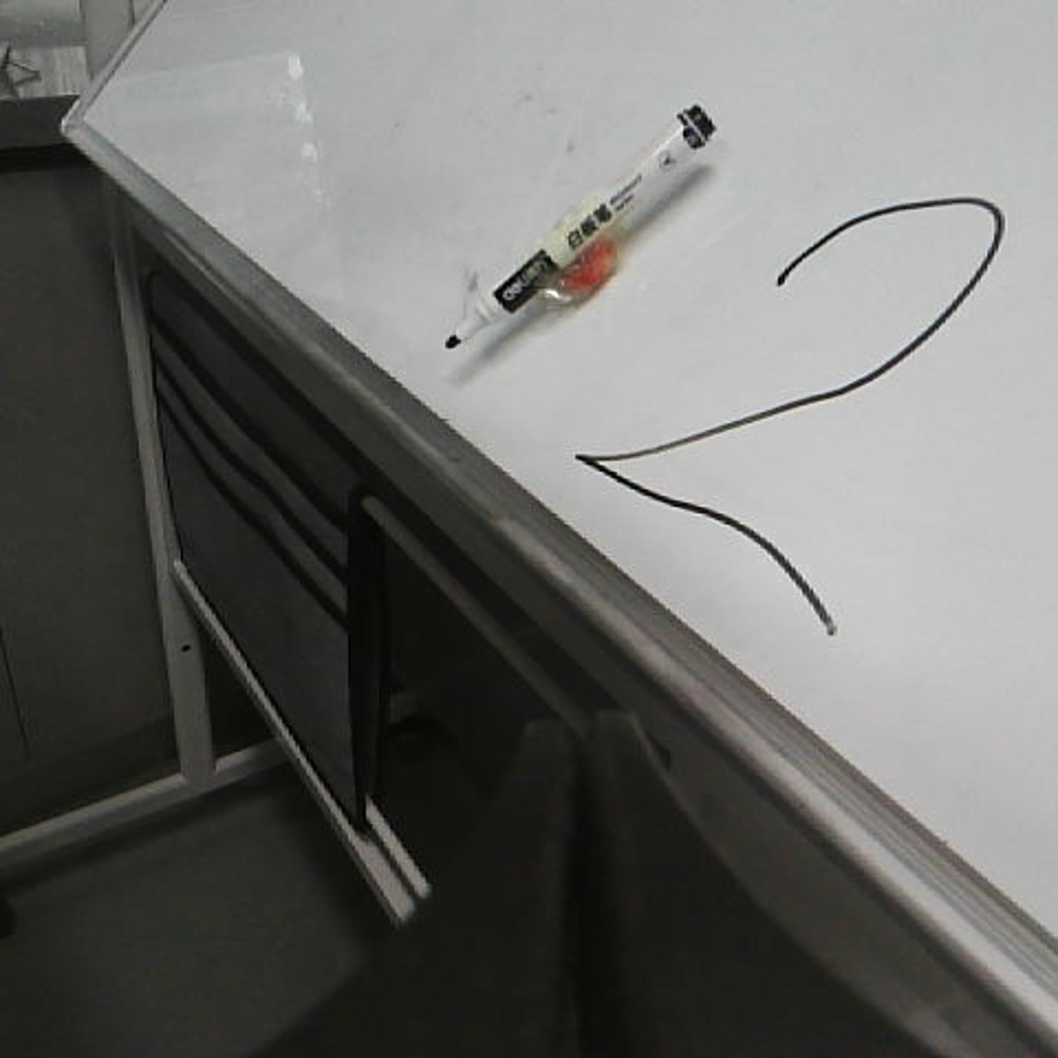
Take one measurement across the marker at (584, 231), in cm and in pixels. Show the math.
Real size ≈ 14.3 cm
Edges: (455, 347), (710, 120)
Size in the image = √((710 - 455)² + (347 - 120)²) = 341 px
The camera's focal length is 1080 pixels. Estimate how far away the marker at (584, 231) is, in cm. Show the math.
Depth = focal length · real size / size in the image = 1080 · 14.3 / 341 = 45.3 cm
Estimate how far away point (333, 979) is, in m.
1.198
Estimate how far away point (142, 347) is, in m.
1.008
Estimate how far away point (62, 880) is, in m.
1.283
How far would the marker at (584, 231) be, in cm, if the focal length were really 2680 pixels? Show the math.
Depth = focal length · real size / size in the image = 2680 · 14.3 / 341 = 112.4 cm
